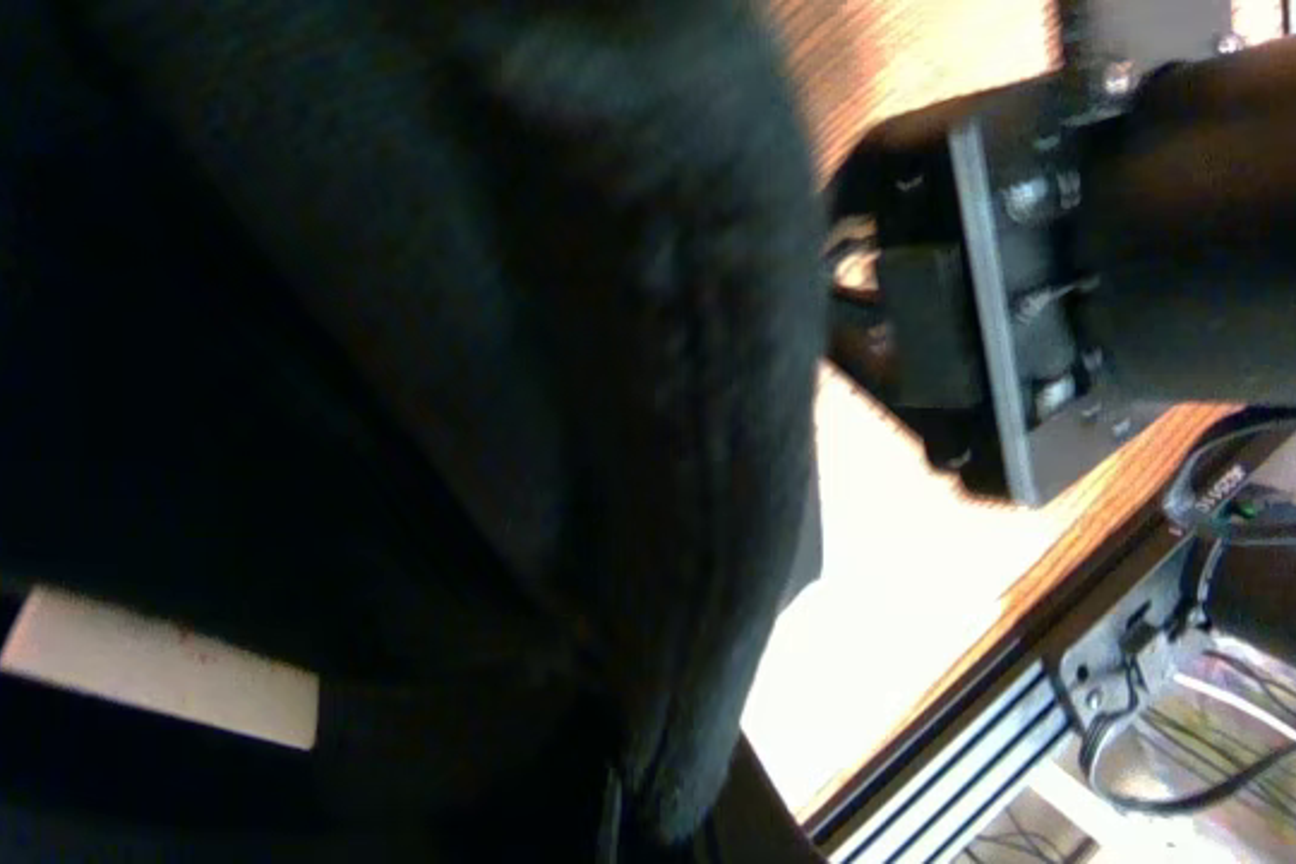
For the small white label at (87, 646), the width is 19 millimetres.
From the viewpoint of this photo, the black cloth at (354, 298) is 174 millimetres away.
In camera coordinates, the small white label at (87, 646) has a depth of 180 millimetres.
